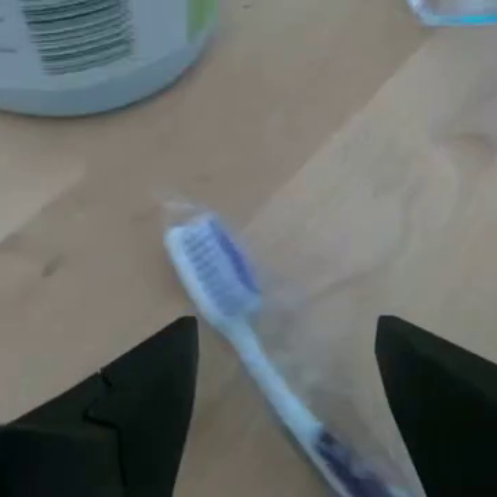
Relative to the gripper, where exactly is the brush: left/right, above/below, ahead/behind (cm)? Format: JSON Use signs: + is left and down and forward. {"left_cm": 1.9, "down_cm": -1.1, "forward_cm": 1.6}
